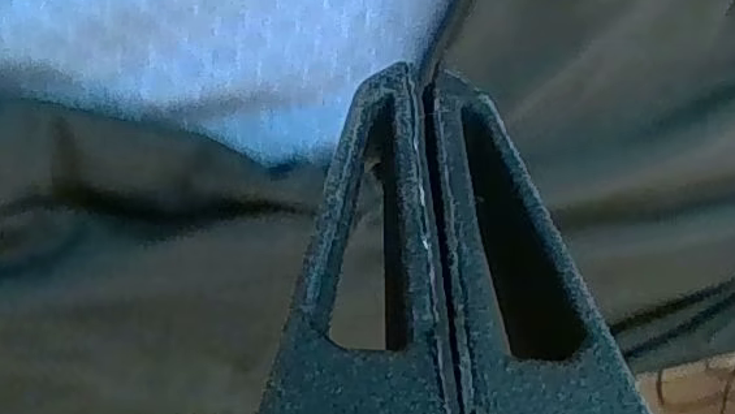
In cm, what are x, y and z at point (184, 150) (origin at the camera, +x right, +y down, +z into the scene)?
(-4.4, -1.3, 19.9)

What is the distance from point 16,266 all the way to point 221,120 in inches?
2.26

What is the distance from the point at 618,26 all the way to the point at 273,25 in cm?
10.1

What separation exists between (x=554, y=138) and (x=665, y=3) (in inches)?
1.97

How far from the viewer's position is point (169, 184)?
0.199m

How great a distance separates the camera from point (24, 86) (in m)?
0.175

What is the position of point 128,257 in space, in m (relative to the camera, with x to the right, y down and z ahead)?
(-0.055, 0.011, 0.193)

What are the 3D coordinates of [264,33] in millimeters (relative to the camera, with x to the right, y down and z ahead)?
(-25, -41, 199)

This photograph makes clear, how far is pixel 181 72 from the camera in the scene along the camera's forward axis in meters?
0.193

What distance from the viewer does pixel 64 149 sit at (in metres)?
0.183

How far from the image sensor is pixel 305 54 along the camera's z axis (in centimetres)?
20.7

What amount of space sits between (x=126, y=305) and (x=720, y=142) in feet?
0.645

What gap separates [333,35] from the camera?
208 millimetres

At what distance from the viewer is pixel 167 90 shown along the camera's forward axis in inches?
7.62

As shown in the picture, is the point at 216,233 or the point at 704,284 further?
the point at 704,284

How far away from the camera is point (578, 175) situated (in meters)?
0.263

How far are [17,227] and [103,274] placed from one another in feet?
0.070

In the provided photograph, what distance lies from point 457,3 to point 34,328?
0.424ft

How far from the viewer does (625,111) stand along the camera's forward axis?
25.8 centimetres

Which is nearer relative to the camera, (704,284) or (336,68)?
(336,68)
